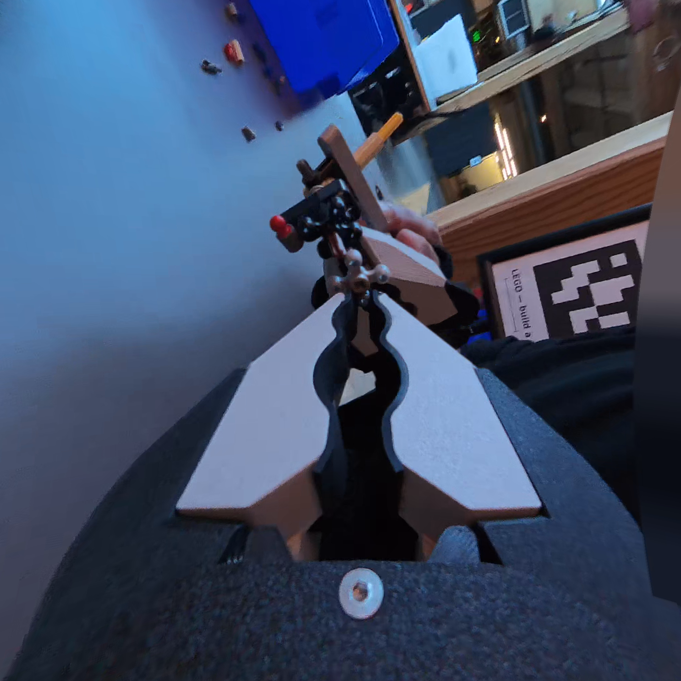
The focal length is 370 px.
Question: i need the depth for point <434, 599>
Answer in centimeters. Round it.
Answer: 5cm

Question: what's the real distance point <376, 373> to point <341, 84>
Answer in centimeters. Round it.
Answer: 30cm

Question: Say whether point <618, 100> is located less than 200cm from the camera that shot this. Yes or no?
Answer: no

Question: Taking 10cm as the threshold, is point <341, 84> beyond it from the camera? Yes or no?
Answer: yes

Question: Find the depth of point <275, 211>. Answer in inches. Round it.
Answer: 11in

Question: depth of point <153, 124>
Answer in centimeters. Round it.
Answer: 20cm

